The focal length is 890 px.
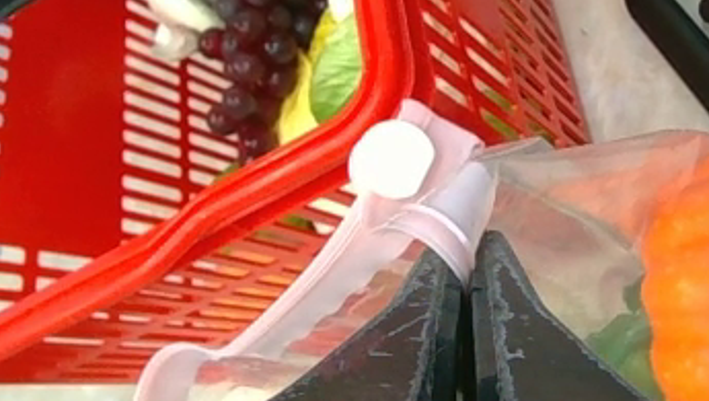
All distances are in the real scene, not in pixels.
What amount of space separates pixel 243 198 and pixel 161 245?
0.039 metres

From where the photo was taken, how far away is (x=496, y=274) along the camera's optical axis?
12.1cm

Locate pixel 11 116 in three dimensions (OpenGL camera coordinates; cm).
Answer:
(-19.0, 4.9, -53.0)

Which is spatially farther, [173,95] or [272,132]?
[173,95]

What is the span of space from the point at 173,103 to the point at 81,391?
0.243 meters

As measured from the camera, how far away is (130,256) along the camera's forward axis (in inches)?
12.55

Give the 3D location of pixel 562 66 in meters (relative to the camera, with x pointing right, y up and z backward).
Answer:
(0.116, 0.074, -0.480)

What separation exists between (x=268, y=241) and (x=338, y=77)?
6.13 inches

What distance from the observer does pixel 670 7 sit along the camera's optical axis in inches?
17.83

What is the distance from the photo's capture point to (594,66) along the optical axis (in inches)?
19.62

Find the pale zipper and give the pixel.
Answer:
(301, 288)

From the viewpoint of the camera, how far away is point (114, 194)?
1.840 feet

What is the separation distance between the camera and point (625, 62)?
0.486 meters

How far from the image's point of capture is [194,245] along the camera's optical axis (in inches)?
12.28

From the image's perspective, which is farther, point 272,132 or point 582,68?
point 272,132

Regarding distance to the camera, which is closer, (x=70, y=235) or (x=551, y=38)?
(x=551, y=38)

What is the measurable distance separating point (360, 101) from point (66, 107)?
1.123ft

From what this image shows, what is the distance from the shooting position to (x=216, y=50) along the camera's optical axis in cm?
55.0
